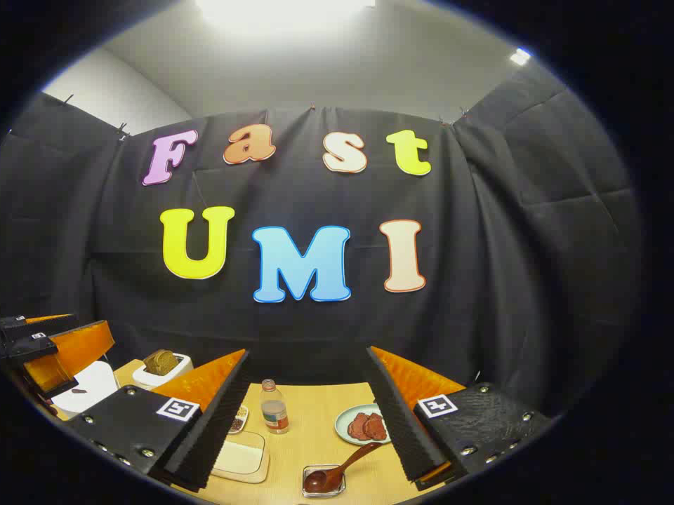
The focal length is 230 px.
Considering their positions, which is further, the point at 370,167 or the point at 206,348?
the point at 370,167

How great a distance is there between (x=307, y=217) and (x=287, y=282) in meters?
0.275

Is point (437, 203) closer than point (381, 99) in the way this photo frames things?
Yes

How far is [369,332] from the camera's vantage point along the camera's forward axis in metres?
0.793

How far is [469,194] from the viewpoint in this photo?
87.2 cm

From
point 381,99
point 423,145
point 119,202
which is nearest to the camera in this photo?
point 119,202

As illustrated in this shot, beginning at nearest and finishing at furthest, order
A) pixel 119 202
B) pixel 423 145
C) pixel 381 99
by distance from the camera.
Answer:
pixel 119 202, pixel 423 145, pixel 381 99

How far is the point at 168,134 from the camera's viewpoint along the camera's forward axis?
72.7cm

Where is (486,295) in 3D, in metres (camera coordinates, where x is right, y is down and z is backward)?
(0.637, 0.195, -0.774)

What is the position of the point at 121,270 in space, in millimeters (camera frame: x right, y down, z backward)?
(-901, 82, -621)

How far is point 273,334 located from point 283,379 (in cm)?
23.0

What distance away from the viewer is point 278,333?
0.745 metres

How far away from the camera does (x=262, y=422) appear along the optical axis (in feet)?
1.377

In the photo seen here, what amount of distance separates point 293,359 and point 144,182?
107.2 centimetres

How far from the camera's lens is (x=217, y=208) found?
0.746 meters

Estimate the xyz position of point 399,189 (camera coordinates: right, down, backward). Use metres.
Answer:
(0.266, -0.292, -0.878)

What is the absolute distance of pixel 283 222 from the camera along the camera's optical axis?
786 mm

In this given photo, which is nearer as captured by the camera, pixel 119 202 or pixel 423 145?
pixel 119 202

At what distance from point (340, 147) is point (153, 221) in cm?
86.9

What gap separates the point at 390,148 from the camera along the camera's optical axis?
0.914 meters

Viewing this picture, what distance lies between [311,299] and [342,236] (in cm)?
28.2

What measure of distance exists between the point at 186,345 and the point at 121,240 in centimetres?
59.0

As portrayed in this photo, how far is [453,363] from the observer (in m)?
0.770
